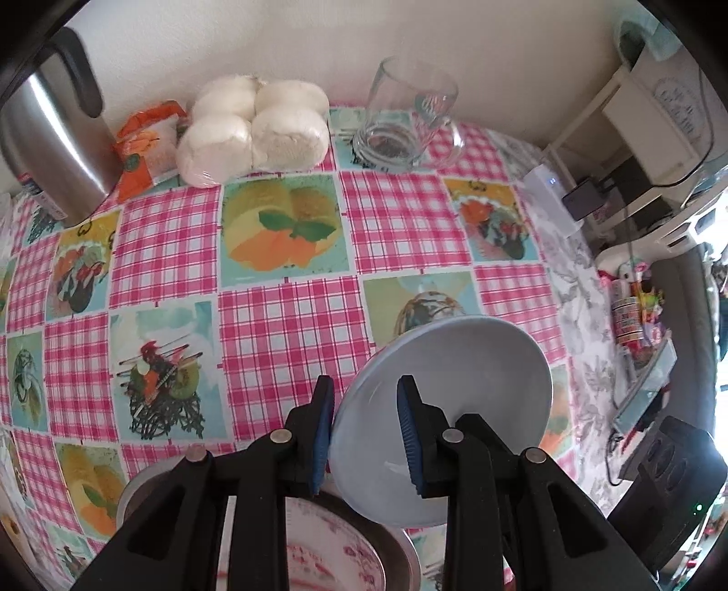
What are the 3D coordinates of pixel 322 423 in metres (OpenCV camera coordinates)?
(-0.014, 0.038, 0.091)

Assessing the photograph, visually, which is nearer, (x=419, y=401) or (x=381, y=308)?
(x=419, y=401)

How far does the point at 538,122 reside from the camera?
14.43 inches

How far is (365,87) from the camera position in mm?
307

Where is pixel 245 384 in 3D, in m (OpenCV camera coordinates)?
(-0.093, 0.057, 0.203)

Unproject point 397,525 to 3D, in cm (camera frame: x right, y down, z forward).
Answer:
(1.6, 9.5, 9.8)

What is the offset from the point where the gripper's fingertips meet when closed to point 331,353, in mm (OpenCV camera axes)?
(-25, -2, 93)

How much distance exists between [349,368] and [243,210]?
0.175 metres

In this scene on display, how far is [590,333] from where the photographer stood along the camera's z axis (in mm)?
302

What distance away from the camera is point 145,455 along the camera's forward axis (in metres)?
0.164

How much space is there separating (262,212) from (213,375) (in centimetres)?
15.2

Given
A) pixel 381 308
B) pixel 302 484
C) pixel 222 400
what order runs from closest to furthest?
pixel 302 484 < pixel 222 400 < pixel 381 308

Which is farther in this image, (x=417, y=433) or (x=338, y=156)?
(x=338, y=156)

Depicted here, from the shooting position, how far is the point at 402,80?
0.193 m

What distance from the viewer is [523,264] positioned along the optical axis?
0.961 feet

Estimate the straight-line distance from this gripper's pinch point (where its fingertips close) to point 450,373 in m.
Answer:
0.045

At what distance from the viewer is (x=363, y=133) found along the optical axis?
0.259m

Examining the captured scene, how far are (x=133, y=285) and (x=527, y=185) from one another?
1.691ft

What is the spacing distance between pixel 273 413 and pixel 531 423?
0.593 ft

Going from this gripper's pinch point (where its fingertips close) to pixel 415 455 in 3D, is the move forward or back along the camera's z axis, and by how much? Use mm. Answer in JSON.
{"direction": "back", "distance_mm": 52}

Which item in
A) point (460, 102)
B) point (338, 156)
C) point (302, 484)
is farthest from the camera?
point (460, 102)

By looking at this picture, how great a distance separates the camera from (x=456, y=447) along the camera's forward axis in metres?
0.071

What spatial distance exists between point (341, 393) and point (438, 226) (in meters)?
0.190

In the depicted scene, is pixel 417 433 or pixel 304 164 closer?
pixel 417 433

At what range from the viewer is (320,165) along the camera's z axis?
0.268 meters

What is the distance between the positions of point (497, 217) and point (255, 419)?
1.110 feet

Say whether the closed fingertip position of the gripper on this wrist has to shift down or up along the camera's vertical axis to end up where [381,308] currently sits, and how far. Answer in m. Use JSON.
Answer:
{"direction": "up", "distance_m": 0.038}
